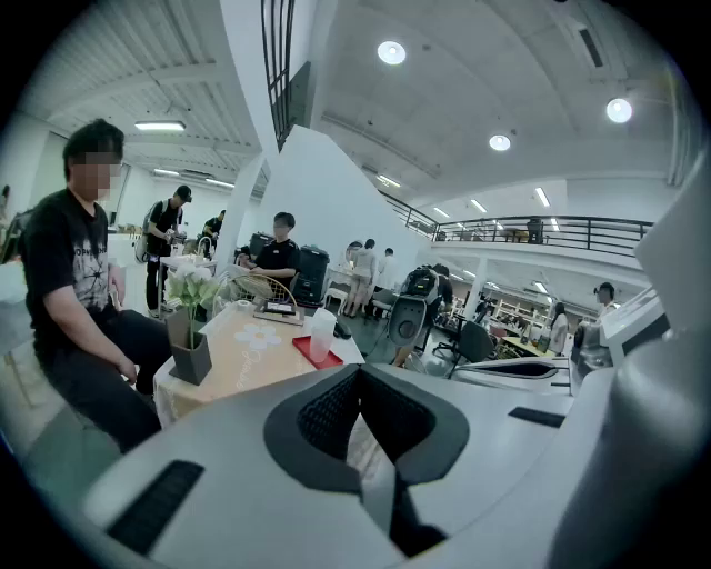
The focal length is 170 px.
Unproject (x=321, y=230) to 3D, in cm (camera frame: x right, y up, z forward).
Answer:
(-72.5, 109.1, 332.2)

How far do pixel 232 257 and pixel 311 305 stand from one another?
1528mm

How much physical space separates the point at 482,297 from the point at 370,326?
12.157 ft

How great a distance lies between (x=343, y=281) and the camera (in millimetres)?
3378

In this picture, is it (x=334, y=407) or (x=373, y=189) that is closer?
(x=334, y=407)

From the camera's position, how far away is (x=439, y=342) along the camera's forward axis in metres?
2.88

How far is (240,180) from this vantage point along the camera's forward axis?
1.99 meters

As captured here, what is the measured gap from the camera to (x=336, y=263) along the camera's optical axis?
11.765ft

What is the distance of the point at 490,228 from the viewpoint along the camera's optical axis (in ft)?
14.11

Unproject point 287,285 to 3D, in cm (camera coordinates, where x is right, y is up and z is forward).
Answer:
(-68.8, -1.5, 158.4)

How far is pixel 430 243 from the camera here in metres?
5.58

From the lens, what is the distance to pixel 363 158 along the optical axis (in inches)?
197.48

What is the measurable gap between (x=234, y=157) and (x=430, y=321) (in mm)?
4241

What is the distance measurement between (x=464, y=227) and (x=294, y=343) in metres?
6.22

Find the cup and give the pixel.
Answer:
(322, 333)

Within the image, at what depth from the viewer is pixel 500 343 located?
1.64 m

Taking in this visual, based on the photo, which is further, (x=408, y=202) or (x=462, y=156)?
(x=408, y=202)
